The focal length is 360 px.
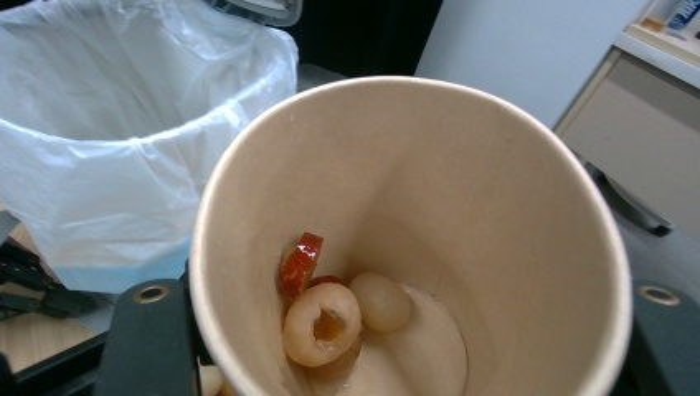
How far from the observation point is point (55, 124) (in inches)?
12.32

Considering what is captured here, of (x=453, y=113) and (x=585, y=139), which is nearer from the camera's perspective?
(x=453, y=113)

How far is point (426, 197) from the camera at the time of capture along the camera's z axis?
0.129m

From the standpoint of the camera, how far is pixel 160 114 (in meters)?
0.391

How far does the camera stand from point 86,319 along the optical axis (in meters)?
0.350

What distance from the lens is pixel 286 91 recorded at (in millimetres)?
284

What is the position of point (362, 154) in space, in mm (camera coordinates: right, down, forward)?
(4, -14, 118)

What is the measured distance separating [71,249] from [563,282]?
26.3 centimetres

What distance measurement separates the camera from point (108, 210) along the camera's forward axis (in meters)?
0.211

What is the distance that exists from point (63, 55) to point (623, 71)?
1405 mm

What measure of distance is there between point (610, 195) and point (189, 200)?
76.47 inches

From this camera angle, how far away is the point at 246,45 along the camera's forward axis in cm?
31.6

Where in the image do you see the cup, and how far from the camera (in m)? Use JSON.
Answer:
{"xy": [461, 198], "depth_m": 0.117}

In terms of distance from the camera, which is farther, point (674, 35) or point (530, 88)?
point (530, 88)

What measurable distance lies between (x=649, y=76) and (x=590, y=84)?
16.2 cm

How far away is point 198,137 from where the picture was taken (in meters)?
0.221

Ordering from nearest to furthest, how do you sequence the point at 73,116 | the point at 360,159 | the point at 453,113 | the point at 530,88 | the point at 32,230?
1. the point at 453,113
2. the point at 360,159
3. the point at 32,230
4. the point at 73,116
5. the point at 530,88

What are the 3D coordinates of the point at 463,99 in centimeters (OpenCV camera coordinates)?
(3.0, -2.6, 9.4)
